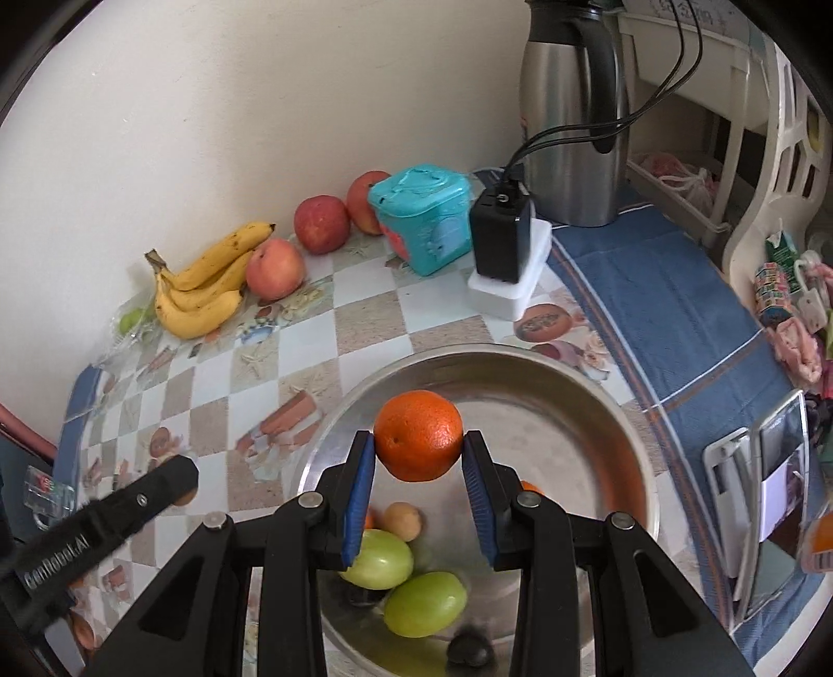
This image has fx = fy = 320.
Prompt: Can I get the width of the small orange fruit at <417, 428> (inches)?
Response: Probably around 1.3 in.

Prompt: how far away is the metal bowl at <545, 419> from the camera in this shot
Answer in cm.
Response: 20.8 cm or so.

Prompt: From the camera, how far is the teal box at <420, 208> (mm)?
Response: 247 mm from the camera.

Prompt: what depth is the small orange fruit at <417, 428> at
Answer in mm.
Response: It's 113 mm away.

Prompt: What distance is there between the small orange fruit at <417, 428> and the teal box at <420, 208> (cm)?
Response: The distance is about 20.2 cm.

